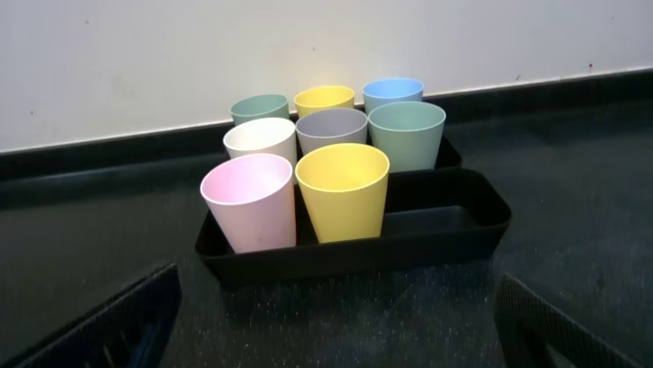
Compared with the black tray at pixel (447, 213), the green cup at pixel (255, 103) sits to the left in the photo.
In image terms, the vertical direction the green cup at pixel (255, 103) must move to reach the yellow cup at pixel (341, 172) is down.
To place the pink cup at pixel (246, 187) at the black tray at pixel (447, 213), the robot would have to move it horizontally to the right in the image.
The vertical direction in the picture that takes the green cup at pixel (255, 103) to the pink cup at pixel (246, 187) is down.
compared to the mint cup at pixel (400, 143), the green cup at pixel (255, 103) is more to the left in this shot.
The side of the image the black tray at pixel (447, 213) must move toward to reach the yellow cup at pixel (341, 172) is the left.
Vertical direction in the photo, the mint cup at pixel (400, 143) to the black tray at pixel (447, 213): down.
